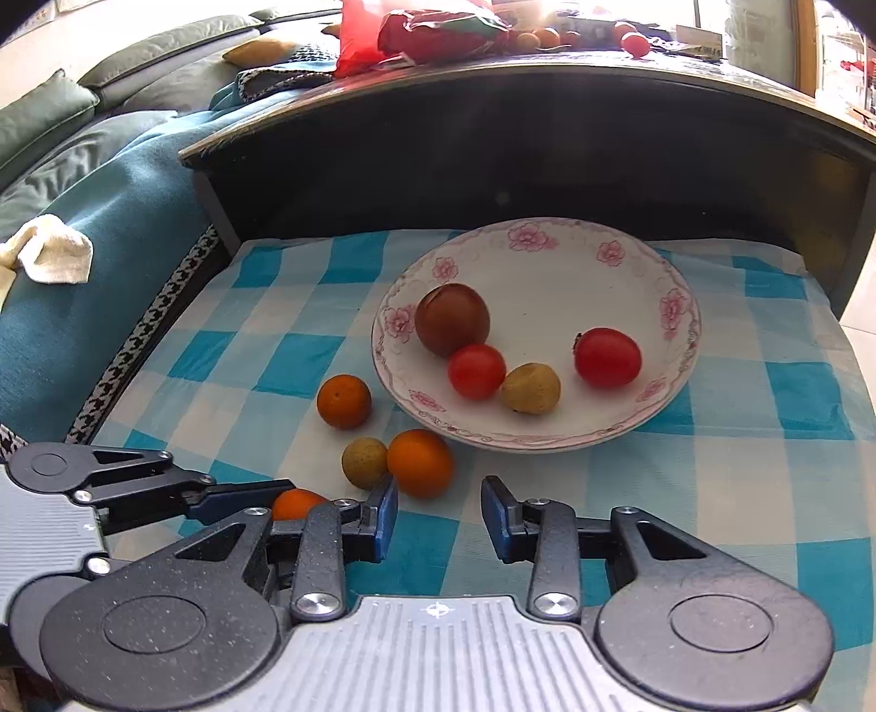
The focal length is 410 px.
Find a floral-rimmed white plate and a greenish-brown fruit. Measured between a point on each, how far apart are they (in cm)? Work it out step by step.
Floral-rimmed white plate: at (575, 285), depth ≈ 24.7 cm
Greenish-brown fruit: at (364, 463), depth ≈ 19.4 cm
Difference in the image plane ≈ 16.1 cm
Depth difference = 24.7 - 19.4 = 5.3 cm
Total distance = sqrt(difference in the image plane^2 + depth difference^2) = sqrt(16.1^2 + 5.3^2) = 16.9 cm
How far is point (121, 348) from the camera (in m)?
0.300
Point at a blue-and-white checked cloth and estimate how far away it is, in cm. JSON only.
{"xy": [247, 351], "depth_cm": 29.7}
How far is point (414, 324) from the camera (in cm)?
24.9
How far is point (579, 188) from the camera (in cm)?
25.6
